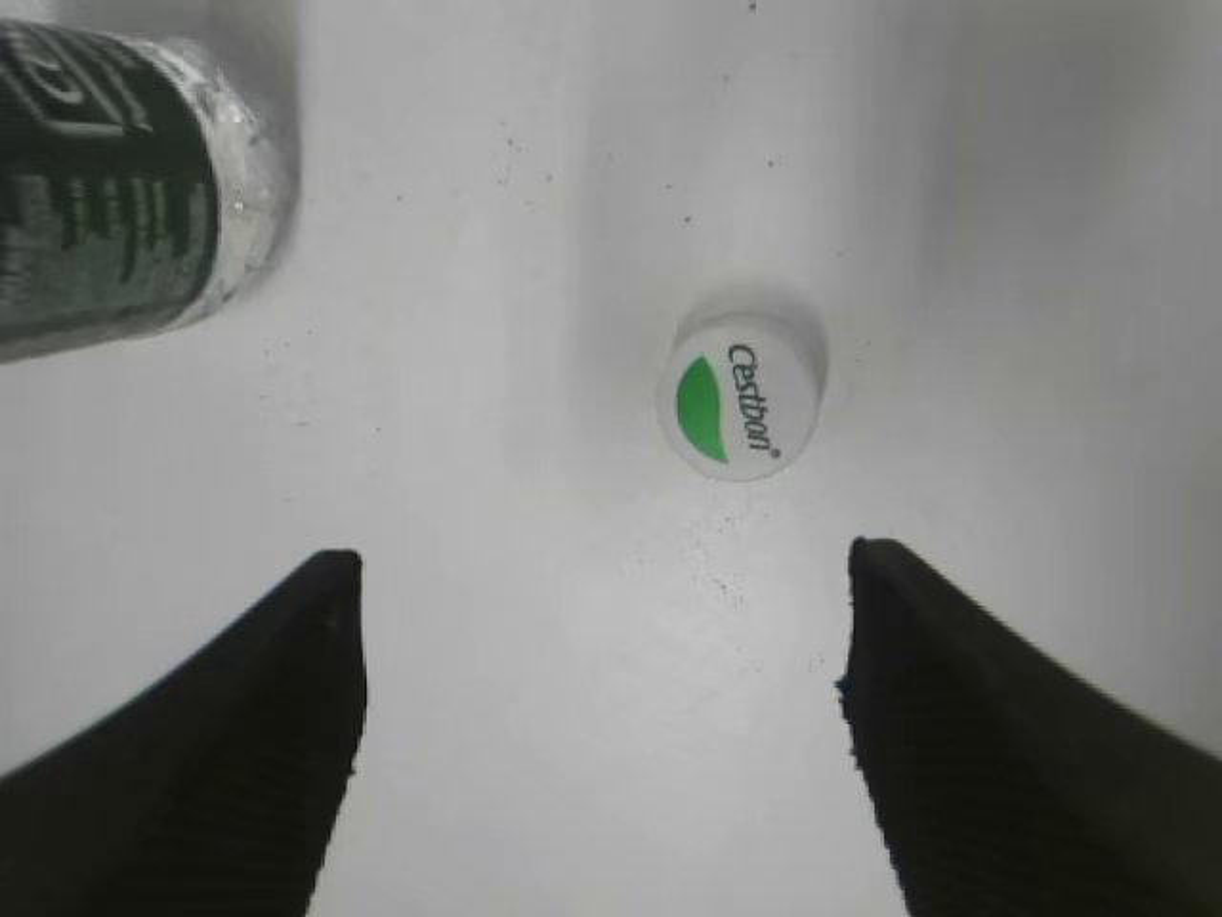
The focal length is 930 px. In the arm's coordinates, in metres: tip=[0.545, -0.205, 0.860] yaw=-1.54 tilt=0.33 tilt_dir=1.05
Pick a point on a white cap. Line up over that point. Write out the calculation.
White cap: pixel (739, 392)
Going straight down, the gripper lands at: (691, 476)
Gap right in the image: about 0.009 m
Gap up in the image: about 0.018 m
Image right, in the arm's axes = (cos(yaw), sin(yaw)) = (cos(-1.54), sin(-1.54)) = (0.031, -1.000)
Image up, in the arm's axes = (-sin(yaw), cos(yaw)) = (1.000, 0.031)
Move = gap right * image right + gap up * image up = 0.009 * (0.031, -1.000) + 0.018 * (1.000, 0.031) = (0.018, -0.008) m
New position = tip + move = (0.545, -0.205) + (0.018, -0.008) = (0.563, -0.213) m
Length of the move = sqrt(0.018^2 + (-0.008)^2) = 0.01970 m
Lined up to begin with (within 0.02 m)? 0.01970 < 0.02, so yes
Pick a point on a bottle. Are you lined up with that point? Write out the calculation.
Bottle: pixel (146, 186)
Going straight down, the gripper lands at: (691, 476)
Gap right in the image: about -0.087 m
Gap up in the image: about 0.054 m
Image right, in the arm's axes = (cos(yaw), sin(yaw)) = (cos(-1.54), sin(-1.54)) = (0.031, -1.000)
Image up, in the arm's axes = (-sin(yaw), cos(yaw)) = (1.000, 0.031)
Move = gap right * image right + gap up * image up = -0.087 * (0.031, -1.000) + 0.054 * (1.000, 0.031) = (0.051, 0.089) m
New position = tip + move = (0.545, -0.205) + (0.051, 0.089) = (0.596, -0.116) m
Length of the move = sqrt(0.051^2 + 0.089^2) = 0.103 m
Lined up (within 0.02 m)? 0.103 >= 0.02, so no
